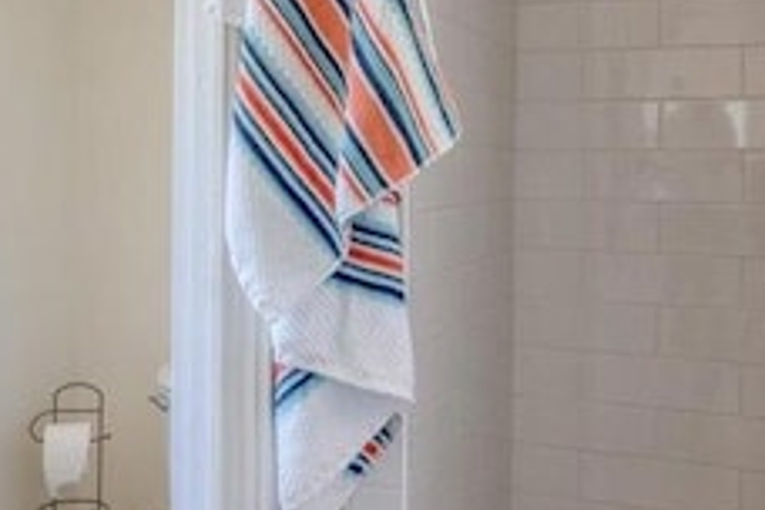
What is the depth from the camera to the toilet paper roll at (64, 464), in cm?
229.9
